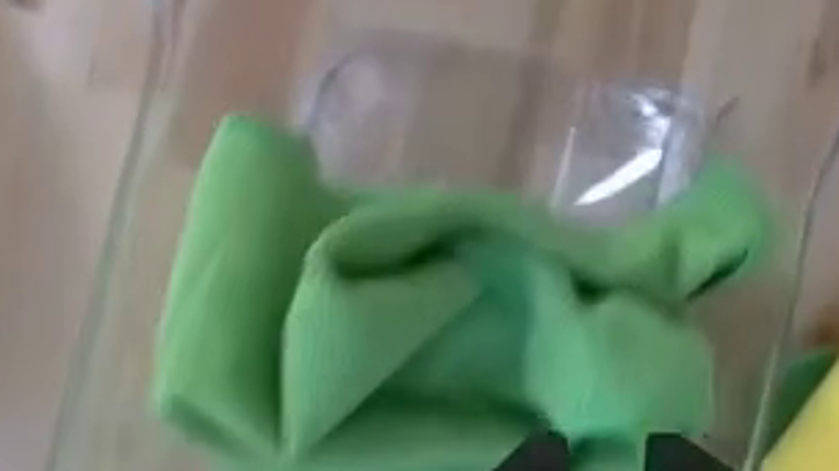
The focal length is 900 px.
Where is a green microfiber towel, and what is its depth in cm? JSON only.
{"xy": [405, 325], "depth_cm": 22.0}
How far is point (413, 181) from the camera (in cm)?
30.2
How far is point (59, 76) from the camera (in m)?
0.307
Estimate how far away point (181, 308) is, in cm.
22.7
